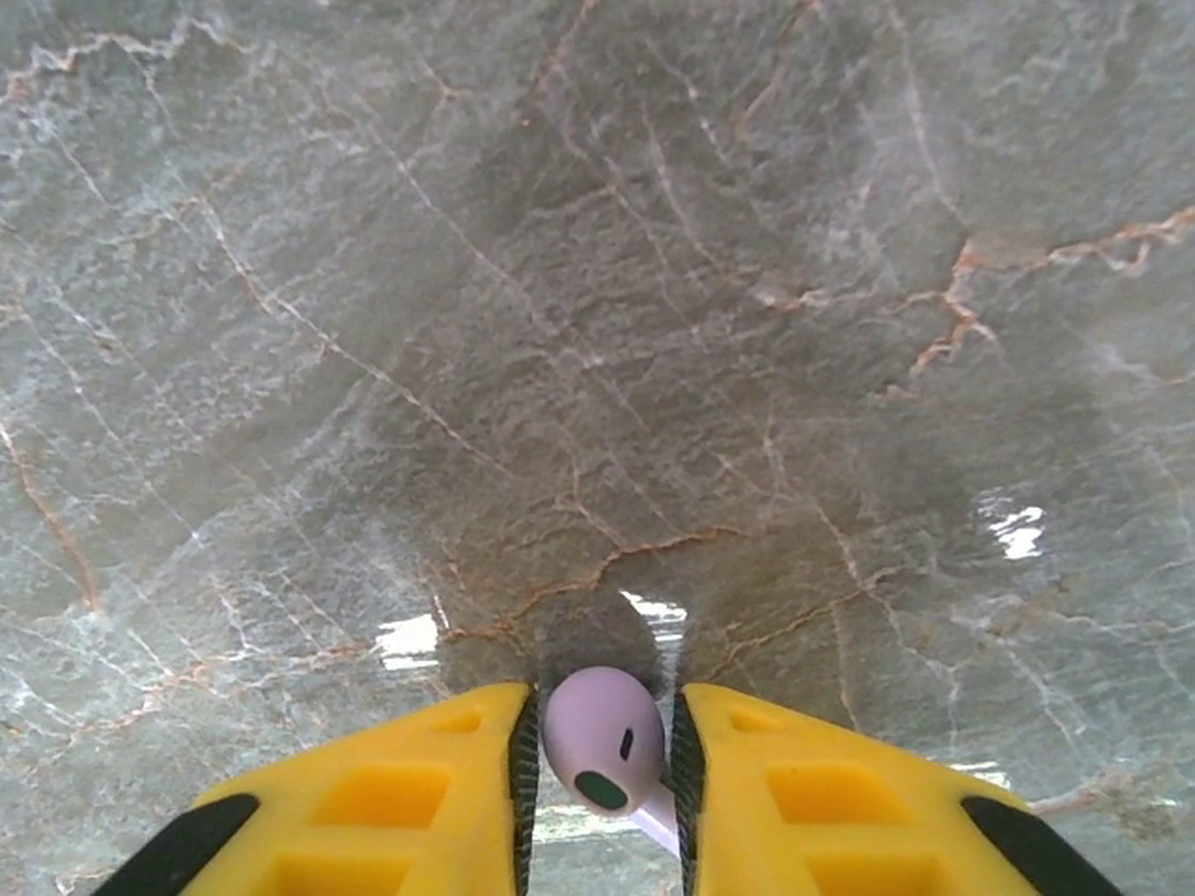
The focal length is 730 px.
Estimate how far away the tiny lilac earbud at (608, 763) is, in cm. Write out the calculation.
Real size ≈ 1.5 cm
Endpoints: (551, 769), (669, 757)
Size in the image = √((669 − 551)² + (769 − 757)²) = 119 px
Distance = focal length × real size ÷ size in the image = 730 × 1.5 ÷ 119 = 9.2 cm
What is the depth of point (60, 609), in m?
0.096
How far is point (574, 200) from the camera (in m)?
0.069
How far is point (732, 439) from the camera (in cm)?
7.7
